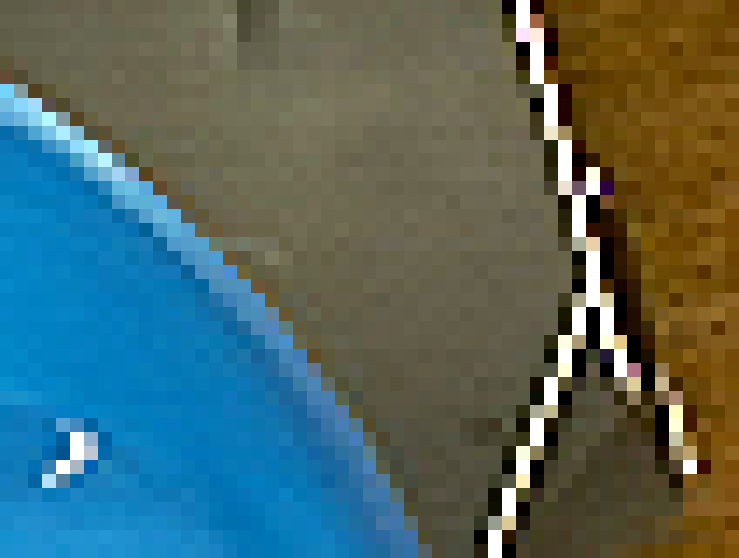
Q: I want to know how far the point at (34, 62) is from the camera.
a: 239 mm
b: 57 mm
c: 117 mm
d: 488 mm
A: d: 488 mm
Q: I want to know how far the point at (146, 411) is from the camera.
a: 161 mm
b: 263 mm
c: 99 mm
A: a: 161 mm
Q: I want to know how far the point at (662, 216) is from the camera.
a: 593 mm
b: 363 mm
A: a: 593 mm
